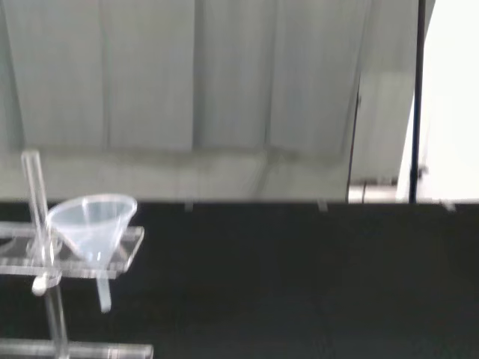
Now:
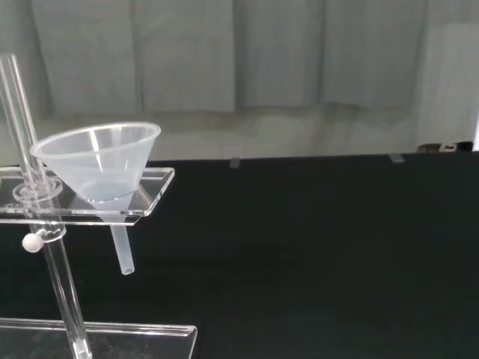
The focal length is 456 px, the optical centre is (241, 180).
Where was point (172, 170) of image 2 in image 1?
[142, 230]
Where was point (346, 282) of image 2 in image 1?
[271, 312]
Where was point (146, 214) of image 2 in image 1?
[124, 270]
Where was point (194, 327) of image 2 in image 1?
[152, 347]
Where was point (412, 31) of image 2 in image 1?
[344, 93]
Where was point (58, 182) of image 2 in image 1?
[59, 240]
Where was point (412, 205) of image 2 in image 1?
[329, 247]
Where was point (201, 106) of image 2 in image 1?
[162, 145]
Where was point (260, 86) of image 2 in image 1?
[215, 131]
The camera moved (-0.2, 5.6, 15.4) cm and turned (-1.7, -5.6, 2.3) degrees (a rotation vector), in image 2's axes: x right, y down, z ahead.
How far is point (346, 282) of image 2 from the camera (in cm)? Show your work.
Match in image 1: (271, 312)
Lens distortion: small
With the camera's turn undone = (271, 312) rotated by (1.7, 5.6, -2.3) degrees = (321, 297)
Parallax in x = 321 - 346 = -25 px
Pixels from centre = 321 - 241 = 80 px
Depth = (focal length * move right - pixels from centre * move ahead) / parallax = (456 * (-0.2) - 80 * 15.4) / (-25) = (-91.2 - 1232) / (-25) = -1323.2 / (-25) = 52.9 cm
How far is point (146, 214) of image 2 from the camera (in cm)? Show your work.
Match in image 1: (124, 270)
Lens distortion: small
With the camera's turn undone = (124, 270) rotated by (1.7, 5.6, -2.3) degrees = (174, 258)
Parallax in y = 258 - 214 = 44 px
Pixels from centre = 258 - 180 = 78 px
Depth = (focal length * move down - pixels from centre * move ahead) / parallax = (456 * 5.6 - 78 * 15.4) / 44 = (2553.6 - 1201.2) / 44 = 1352.4 / 44 = 30.7 cm
